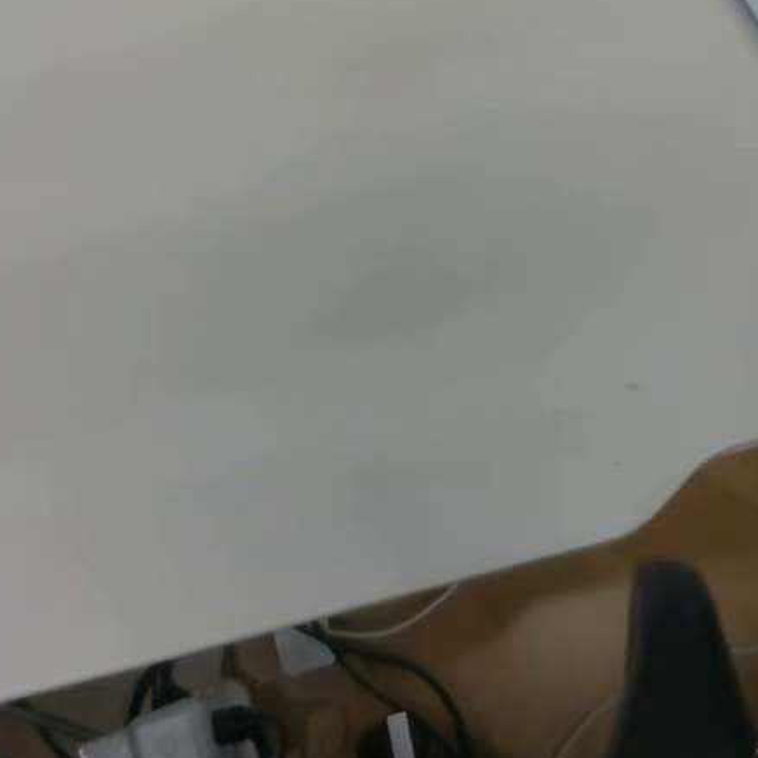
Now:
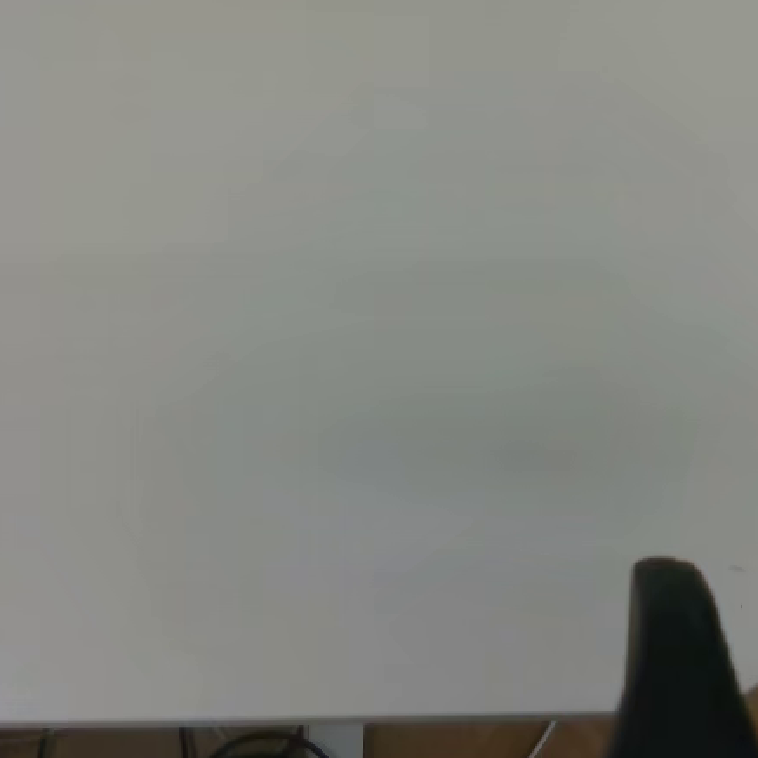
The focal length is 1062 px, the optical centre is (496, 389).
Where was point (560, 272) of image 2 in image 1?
[387, 100]
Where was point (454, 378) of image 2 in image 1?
[298, 247]
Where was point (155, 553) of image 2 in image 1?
[23, 510]
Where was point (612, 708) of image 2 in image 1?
on the gripper
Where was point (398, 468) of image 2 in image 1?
[262, 360]
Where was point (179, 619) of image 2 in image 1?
[69, 572]
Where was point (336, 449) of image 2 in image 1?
[189, 354]
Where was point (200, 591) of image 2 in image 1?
[83, 538]
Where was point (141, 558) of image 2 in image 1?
[9, 518]
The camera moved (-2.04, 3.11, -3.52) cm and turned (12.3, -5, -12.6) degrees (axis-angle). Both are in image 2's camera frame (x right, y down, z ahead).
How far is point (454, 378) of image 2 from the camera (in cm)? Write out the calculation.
Same point in image 1: (298, 247)
Lens distortion: small
Without the rotation = (298, 247) rotated by (-12.3, 5, 12.6) degrees = (404, 446)
Shift in y = 446 - 378 = 68 px
Pixels from centre = 446 - 389 = 57 px
Depth = (focal length * move down - pixels from centre * move ahead) / shift = (1062 * 3.11 - 57 * (-3.52)) / 68 = (3302.82 - (-200.64)) / 68 = 3503.46 / 68 = 51.5 cm
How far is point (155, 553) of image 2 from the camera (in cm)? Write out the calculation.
Same point in image 1: (23, 510)
Lens distortion: small
Without the rotation = (23, 510) rotated by (-12.3, 5, 12.6) degrees = (75, 641)
Shift in y = 641 - 553 = 88 px
Pixels from centre = 641 - 389 = 252 px
Depth = (focal length * move down - pixels from centre * move ahead) / shift = (1062 * 3.11 - 252 * (-3.52)) / 88 = (3302.82 - (-887.04)) / 88 = 4189.86 / 88 = 47.6 cm
